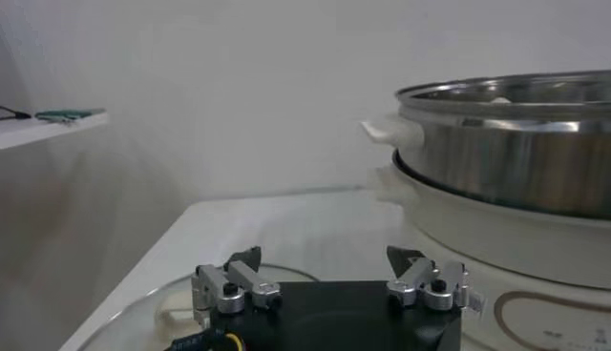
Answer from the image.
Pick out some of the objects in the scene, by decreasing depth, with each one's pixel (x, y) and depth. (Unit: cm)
1. green object: [70, 115], 45.5 cm
2. white electric cooker: [536, 276], 23.1 cm
3. stainless steel steamer pot: [533, 142], 20.4 cm

